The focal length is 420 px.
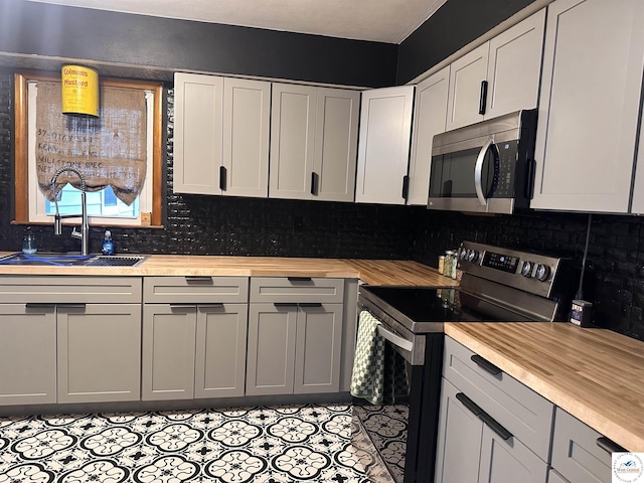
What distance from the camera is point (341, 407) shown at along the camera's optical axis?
2.78 m

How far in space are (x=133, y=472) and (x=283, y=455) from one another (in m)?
0.72

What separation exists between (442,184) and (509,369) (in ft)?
4.02

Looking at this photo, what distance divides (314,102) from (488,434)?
88.8 inches

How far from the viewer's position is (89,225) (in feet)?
9.59

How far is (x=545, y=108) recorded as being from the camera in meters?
1.56

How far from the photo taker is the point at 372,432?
77.1 inches

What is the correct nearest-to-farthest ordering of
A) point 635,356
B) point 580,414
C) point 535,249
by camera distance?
point 580,414 < point 635,356 < point 535,249

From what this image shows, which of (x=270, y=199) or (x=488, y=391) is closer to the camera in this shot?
(x=488, y=391)

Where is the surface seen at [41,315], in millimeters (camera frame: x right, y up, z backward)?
(-1587, -419, -2385)

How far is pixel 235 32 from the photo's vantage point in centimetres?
272

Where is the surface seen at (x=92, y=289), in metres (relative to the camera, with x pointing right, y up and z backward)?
(-1.32, -0.27, -2.42)

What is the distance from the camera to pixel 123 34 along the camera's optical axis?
2.59 metres

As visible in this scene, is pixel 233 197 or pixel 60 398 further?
pixel 233 197

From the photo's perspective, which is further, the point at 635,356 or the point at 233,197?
the point at 233,197

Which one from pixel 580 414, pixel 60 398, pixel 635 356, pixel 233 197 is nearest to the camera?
pixel 580 414

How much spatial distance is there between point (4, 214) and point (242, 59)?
1.90 meters

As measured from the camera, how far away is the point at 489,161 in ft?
5.74

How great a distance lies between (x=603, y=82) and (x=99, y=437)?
110 inches

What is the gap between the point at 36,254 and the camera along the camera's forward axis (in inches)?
110

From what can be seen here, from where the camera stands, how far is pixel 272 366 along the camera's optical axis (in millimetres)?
2672

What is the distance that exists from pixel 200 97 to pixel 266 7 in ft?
2.22

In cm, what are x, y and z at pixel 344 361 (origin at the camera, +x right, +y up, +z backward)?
(15, -79, -277)
